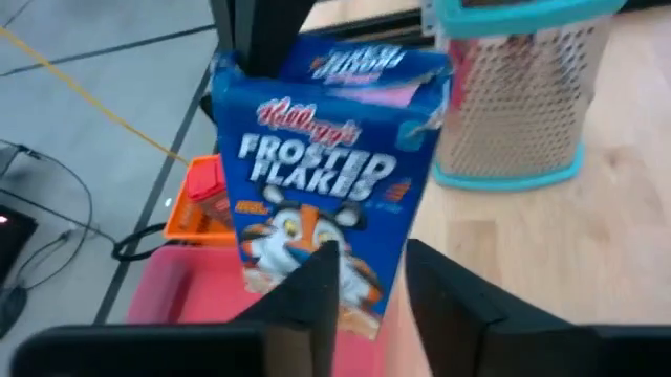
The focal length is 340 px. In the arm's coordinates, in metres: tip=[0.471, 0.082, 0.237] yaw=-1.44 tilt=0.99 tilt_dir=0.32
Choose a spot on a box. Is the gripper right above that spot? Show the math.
Box: pixel (326, 189)
Where the gripper would land: (386, 282)
Error right in the picture ≈ -0.012 m
Error up in the picture ≈ 0.022 m
Picture right, in the arm's axes = (cos(yaw), sin(yaw)) = (cos(-1.44), sin(-1.44)) = (0.130, -0.991)
Picture up, in the arm's axes = (-sin(yaw), cos(yaw)) = (0.991, 0.130)
Move = error right · picture right + error up · picture up = -0.012 · (0.130, -0.991) + 0.022 · (0.991, 0.130) = (0.020, 0.015) m
New position = tip + move = (0.471, 0.082) + (0.020, 0.015) = (0.491, 0.097) m
Length of the move = √(0.020² + 0.015²) = 0.025 m
Lined up (within 0.02 m)? 0.025 ≥ 0.02, so no
